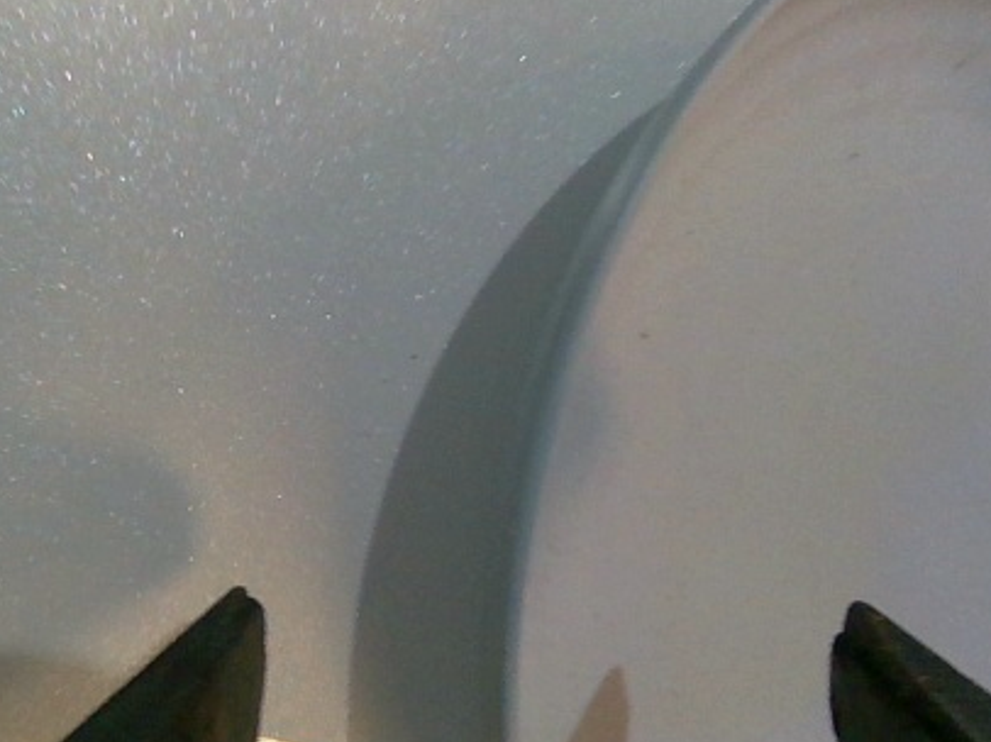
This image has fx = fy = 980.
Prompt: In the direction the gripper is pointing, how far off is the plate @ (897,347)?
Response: about 6.0cm

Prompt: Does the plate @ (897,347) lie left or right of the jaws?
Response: right

